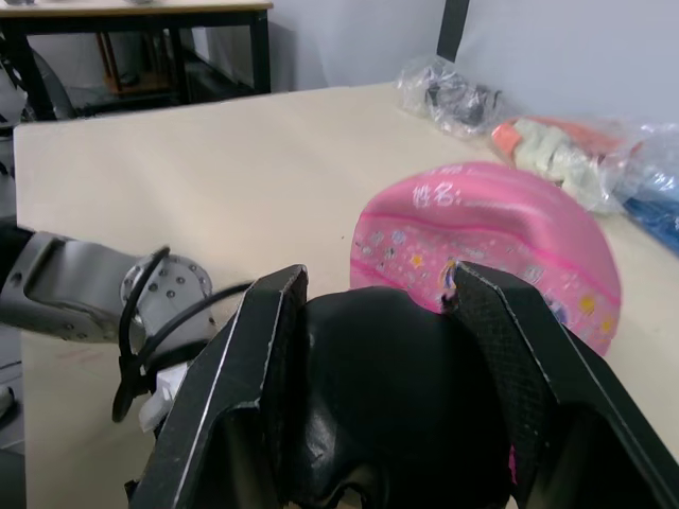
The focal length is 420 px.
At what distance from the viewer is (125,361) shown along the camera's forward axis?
240 mm

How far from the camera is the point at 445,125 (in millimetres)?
722

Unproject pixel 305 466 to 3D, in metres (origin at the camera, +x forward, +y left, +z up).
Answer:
(0.064, 0.005, -0.033)

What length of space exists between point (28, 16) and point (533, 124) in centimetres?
123.8

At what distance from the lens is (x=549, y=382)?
0.058 meters

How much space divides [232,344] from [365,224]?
24.4cm

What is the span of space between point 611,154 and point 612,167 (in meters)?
0.040

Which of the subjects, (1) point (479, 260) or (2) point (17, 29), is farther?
(2) point (17, 29)

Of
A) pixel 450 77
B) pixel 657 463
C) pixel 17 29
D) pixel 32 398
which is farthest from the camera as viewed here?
pixel 17 29

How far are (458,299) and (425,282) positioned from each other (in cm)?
18.9

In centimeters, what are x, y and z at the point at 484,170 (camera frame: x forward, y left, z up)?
(26.1, -9.1, 5.1)

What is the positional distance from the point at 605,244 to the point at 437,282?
100mm

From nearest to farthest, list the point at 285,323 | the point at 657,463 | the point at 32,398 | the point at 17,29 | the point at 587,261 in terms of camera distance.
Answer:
1. the point at 657,463
2. the point at 285,323
3. the point at 587,261
4. the point at 32,398
5. the point at 17,29

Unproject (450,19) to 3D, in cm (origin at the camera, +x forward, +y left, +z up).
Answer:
(100.8, -26.9, 56.9)

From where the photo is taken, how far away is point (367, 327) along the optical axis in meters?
0.080

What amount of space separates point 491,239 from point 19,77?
56.87 inches

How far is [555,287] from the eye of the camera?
0.731ft

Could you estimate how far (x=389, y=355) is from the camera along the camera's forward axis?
75 millimetres

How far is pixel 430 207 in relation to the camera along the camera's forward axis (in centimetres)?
27.1

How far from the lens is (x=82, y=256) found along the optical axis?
10.16 inches

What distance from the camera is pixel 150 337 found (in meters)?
0.232

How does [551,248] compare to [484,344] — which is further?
[551,248]

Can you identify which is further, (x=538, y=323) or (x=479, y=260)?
(x=479, y=260)
